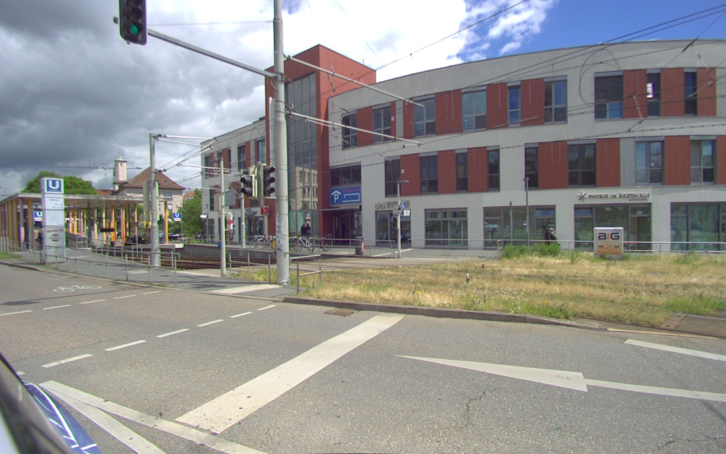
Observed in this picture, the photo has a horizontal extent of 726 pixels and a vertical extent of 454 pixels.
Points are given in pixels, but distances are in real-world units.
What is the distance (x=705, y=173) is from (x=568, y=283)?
820 inches

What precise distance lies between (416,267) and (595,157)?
15728mm

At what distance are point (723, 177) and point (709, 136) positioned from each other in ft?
8.25

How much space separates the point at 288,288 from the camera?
10.1m

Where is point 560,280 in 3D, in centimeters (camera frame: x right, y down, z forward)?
(568, 148, 1056)

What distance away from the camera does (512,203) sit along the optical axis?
961 inches

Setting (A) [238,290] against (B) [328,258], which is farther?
(B) [328,258]

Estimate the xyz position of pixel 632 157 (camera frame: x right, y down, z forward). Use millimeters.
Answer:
(16645, -4001, 22792)

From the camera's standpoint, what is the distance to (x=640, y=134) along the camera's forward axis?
22663 millimetres

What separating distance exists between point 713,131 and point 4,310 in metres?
32.7

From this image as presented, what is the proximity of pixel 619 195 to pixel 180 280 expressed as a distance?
2441 cm

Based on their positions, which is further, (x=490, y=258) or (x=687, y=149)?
(x=687, y=149)

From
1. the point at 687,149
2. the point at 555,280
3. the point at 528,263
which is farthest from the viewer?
the point at 687,149

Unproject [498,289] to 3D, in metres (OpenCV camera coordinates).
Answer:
(3.53, 1.55, 9.43)

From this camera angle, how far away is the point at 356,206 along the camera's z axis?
30.1m

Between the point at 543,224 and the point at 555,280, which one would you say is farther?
the point at 543,224

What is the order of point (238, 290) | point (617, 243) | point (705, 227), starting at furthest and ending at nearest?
point (705, 227) → point (617, 243) → point (238, 290)

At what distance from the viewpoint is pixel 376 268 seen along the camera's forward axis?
1438 centimetres

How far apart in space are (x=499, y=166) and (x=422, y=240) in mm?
7703

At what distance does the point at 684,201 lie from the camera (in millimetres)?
22540

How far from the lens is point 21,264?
1875 cm

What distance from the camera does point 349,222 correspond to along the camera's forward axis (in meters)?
37.4

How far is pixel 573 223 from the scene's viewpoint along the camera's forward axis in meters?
23.4
